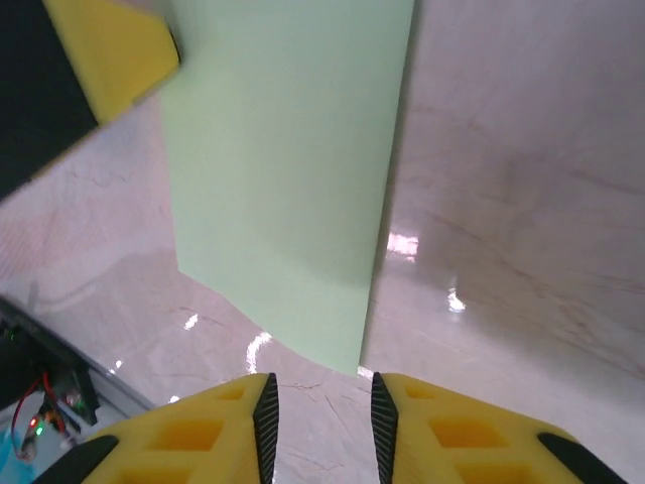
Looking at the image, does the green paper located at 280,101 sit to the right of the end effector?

No

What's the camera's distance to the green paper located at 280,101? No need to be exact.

116 millimeters

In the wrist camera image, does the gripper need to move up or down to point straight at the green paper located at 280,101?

Up

